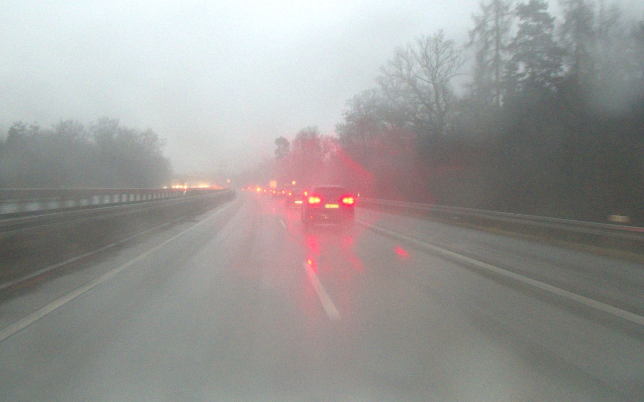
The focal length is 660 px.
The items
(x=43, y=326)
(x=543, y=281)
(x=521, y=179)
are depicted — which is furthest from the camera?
(x=521, y=179)

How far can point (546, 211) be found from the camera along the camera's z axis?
1240 inches

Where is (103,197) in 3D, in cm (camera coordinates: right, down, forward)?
(-663, -8, 1982)

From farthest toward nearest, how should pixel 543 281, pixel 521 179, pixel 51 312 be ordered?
pixel 521 179, pixel 543 281, pixel 51 312

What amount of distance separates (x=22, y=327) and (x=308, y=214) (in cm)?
1682

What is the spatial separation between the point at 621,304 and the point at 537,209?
23.2m

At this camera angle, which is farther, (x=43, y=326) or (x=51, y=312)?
(x=51, y=312)

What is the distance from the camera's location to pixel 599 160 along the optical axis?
28356mm

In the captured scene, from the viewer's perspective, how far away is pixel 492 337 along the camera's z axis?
6.74m

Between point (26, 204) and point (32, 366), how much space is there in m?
8.46

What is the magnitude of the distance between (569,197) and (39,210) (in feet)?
72.5

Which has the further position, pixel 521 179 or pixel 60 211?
pixel 521 179

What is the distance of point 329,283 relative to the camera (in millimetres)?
10536

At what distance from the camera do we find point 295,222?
76.8 ft

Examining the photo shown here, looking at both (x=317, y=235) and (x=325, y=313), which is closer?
(x=325, y=313)

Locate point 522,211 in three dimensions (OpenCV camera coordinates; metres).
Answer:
(9.79, 0.49, 32.64)

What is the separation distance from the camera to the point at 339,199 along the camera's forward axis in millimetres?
23459

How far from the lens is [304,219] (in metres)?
23.5

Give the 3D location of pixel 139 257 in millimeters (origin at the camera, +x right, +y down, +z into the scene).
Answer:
(-3823, 1143, 13744)

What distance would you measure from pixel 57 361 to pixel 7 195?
6953mm

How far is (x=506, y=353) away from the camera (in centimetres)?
630

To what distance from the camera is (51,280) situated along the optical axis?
10.6 m

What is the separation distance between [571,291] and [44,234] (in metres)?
10.8
